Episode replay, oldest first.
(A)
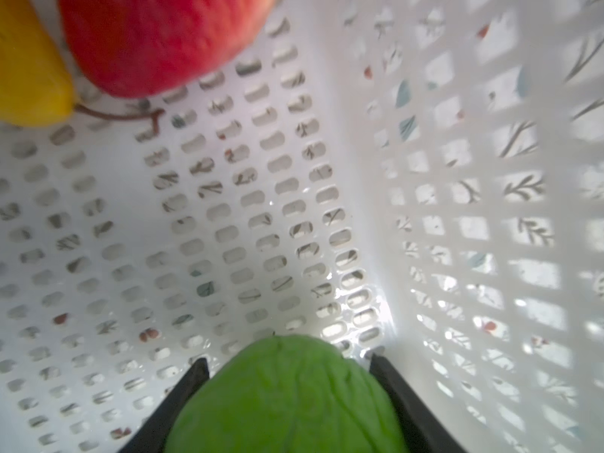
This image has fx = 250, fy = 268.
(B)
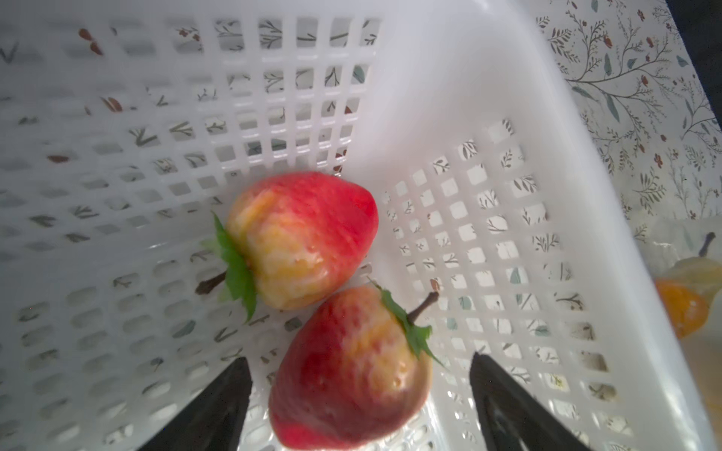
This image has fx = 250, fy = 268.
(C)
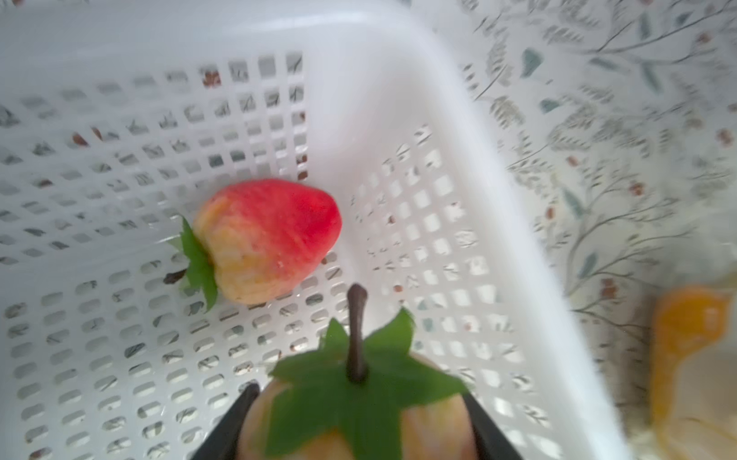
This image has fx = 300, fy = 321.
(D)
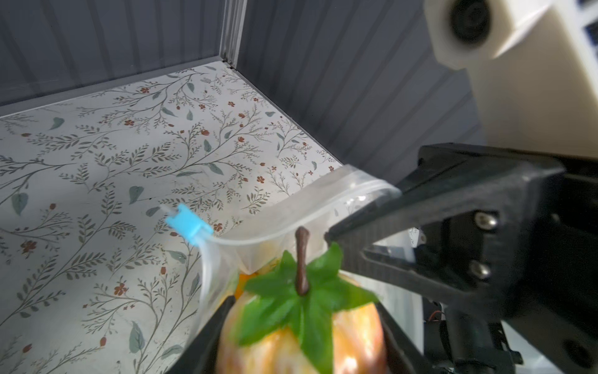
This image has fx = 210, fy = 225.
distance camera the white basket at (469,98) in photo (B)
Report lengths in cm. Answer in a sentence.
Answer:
Relative to the camera, the white basket at (469,98) in photo (B) sits at a depth of 9.8 cm.
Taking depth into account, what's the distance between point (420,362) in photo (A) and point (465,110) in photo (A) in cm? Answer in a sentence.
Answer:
A straight line from point (420,362) in photo (A) to point (465,110) in photo (A) would be 11.2 cm long.
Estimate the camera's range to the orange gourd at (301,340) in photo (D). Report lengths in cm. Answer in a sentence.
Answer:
The orange gourd at (301,340) in photo (D) is at a depth of 5.8 cm.
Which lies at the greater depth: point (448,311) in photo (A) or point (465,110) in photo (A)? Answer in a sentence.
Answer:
Comparing point (448,311) in photo (A) with point (465,110) in photo (A), the object at greater depth is point (448,311) in photo (A).
